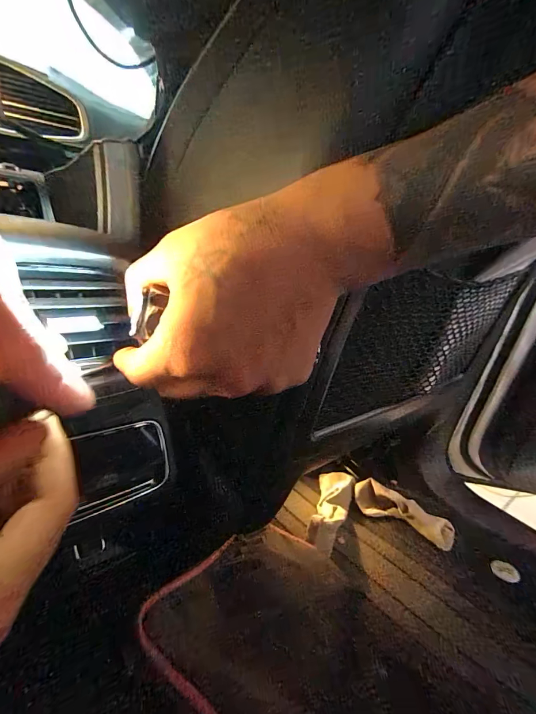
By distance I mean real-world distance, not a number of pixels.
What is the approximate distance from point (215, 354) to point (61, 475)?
91 mm

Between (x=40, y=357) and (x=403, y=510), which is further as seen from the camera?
(x=403, y=510)

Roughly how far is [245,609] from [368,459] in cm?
44.7

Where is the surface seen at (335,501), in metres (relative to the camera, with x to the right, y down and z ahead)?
(0.137, 0.290, 0.661)

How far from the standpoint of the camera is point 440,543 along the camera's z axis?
60.7 cm

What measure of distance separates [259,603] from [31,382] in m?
0.472

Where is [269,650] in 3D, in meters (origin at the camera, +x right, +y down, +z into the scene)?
(0.003, 0.373, 0.415)

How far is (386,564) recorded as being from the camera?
574mm

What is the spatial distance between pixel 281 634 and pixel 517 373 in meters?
0.683

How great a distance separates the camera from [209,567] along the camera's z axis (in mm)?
448

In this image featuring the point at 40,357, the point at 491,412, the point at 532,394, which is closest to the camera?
the point at 40,357

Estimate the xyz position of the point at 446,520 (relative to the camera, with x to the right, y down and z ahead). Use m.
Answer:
(0.352, 0.324, 0.643)

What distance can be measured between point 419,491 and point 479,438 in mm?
211

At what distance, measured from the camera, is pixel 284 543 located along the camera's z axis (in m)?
0.536

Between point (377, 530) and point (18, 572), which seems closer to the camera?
point (18, 572)

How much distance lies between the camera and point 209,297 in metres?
0.146

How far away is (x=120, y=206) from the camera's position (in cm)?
25.2

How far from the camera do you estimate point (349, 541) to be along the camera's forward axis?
60.2 cm

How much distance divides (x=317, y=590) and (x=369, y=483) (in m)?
0.254

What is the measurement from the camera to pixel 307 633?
17.59 inches

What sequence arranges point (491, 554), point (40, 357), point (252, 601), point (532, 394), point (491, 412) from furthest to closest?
point (491, 412) → point (532, 394) → point (491, 554) → point (252, 601) → point (40, 357)

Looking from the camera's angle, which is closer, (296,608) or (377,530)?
(296,608)

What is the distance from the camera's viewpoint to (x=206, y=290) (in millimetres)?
146
